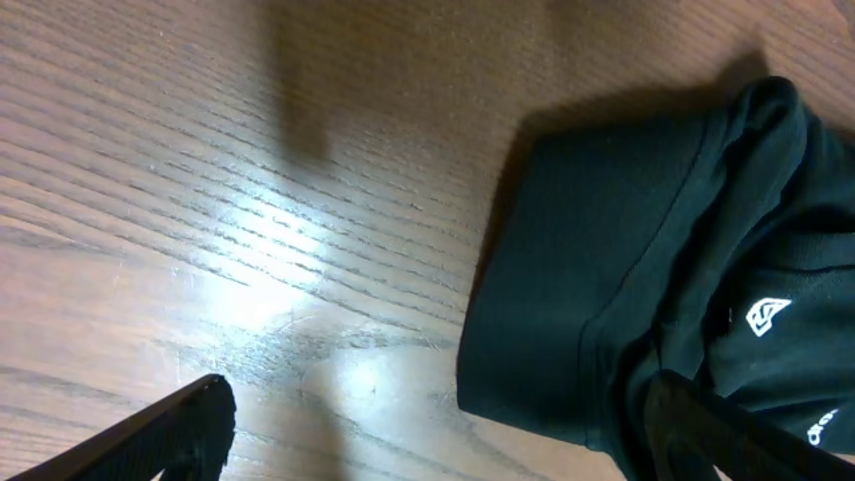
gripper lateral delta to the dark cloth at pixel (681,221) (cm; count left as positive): -11
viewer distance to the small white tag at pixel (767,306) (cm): 19
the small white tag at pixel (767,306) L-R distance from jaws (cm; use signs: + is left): -15
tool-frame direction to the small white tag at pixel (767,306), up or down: down
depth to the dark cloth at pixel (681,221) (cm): 19
